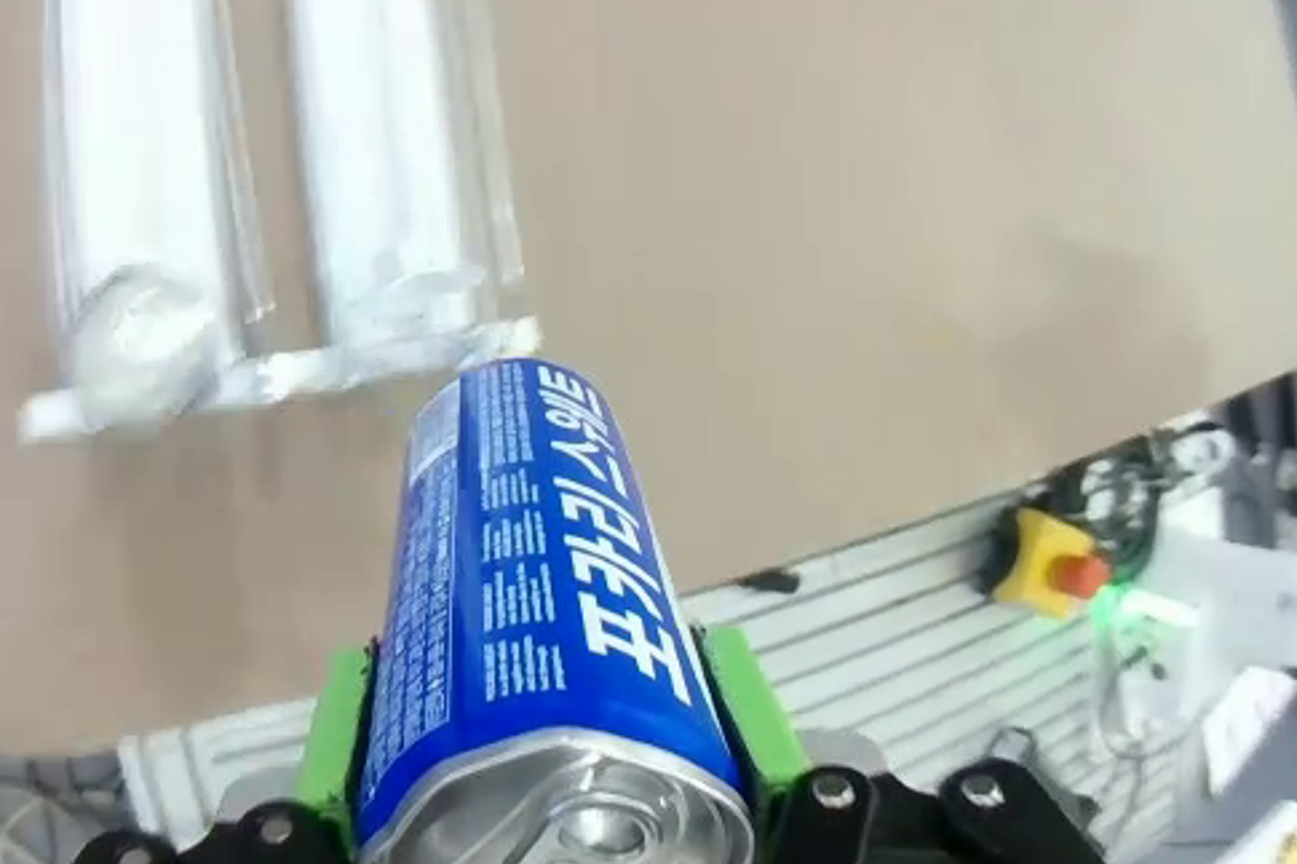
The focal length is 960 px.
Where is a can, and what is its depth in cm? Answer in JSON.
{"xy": [552, 827], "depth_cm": 10.4}
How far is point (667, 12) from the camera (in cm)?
50.3
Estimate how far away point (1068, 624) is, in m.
0.802
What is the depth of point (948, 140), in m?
0.570
